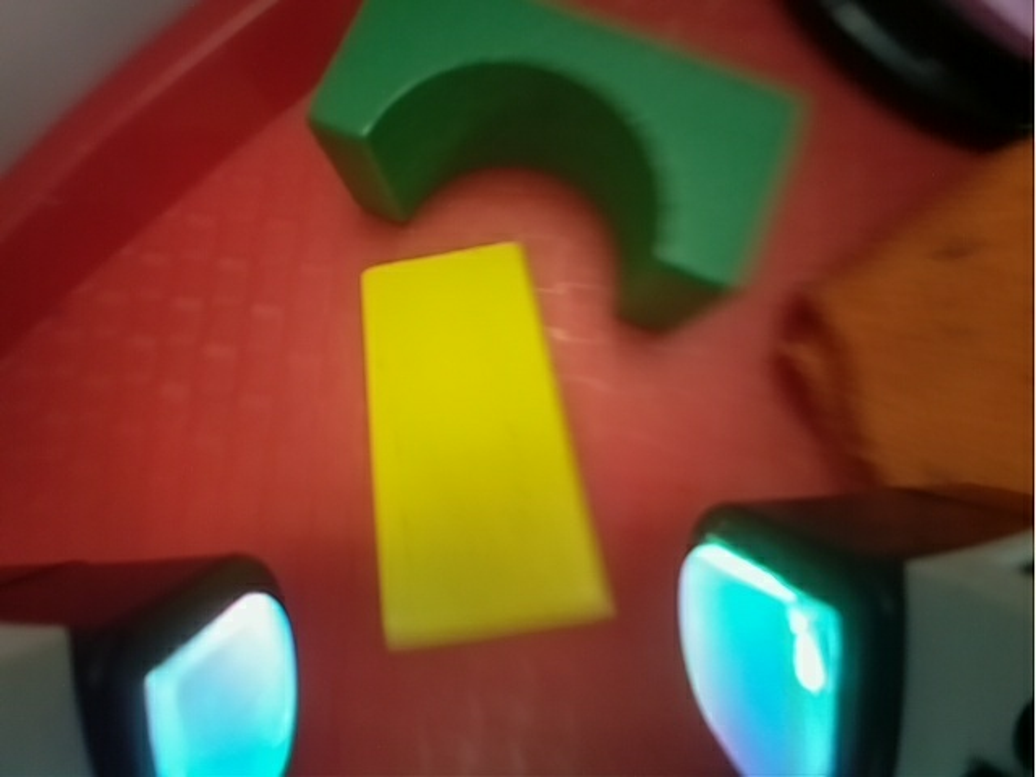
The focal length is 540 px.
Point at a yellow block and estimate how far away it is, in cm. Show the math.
Pixel: (473, 442)
Edges: (371, 461), (568, 429)
Size in pixels = √((568 − 371)² + (461 − 429)²) = 200 px
True size ≈ 2.8 cm
Distance = focal length × true size / size in pixels = 540 × 2.8 / 200 = 7.6 cm
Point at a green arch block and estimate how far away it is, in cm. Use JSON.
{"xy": [567, 130], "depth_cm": 7.9}
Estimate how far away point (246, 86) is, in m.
0.09
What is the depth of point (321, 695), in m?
0.09
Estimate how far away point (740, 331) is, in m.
0.09
